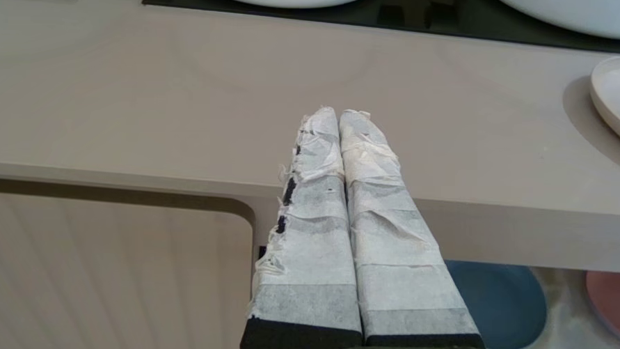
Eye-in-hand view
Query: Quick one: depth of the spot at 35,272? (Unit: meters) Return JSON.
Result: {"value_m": 0.448}
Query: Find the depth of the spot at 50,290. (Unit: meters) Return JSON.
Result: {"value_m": 0.475}
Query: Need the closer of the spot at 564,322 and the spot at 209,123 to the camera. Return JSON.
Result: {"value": "spot at 209,123"}
